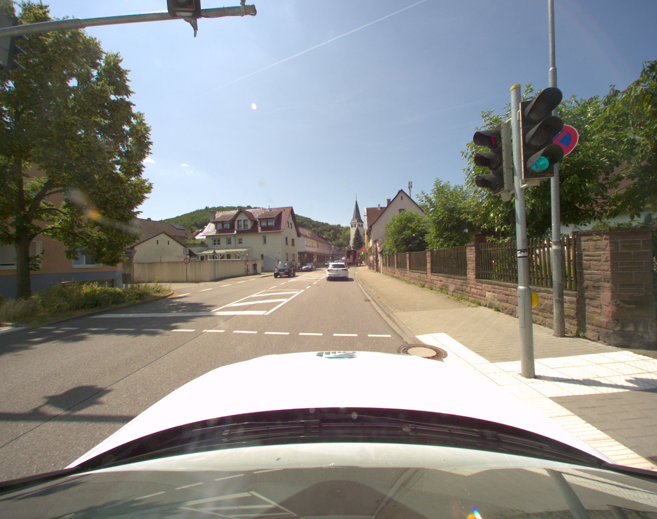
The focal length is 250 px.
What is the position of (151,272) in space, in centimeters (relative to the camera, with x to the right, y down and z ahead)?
(-1850, 143, 2504)

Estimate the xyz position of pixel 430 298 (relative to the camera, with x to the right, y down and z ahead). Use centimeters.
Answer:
(344, 144, 873)

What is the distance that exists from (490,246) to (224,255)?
43.5m

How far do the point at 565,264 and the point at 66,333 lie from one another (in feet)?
34.2

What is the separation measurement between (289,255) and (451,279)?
38.5 meters

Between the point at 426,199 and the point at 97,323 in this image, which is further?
the point at 426,199

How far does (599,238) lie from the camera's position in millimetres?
3857

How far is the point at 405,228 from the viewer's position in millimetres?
18904

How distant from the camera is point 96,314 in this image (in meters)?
7.53

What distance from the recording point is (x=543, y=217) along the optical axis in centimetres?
590

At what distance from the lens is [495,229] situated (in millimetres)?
7205

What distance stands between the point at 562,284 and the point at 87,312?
12329 mm

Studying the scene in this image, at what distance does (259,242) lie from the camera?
42.4 meters

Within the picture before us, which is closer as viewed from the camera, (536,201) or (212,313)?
(536,201)

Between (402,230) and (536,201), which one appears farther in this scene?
(402,230)

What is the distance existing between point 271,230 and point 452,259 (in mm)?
36059

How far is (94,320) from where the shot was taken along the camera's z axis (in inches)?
266

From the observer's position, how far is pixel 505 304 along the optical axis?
6.01 m

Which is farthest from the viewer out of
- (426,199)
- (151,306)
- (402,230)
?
(402,230)

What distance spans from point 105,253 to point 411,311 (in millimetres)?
14082

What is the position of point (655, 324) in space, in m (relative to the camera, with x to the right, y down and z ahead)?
(5.02, 1.02, 3.83)

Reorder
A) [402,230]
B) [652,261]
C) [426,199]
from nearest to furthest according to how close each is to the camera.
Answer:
[652,261] < [426,199] < [402,230]

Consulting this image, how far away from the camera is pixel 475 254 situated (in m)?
7.43
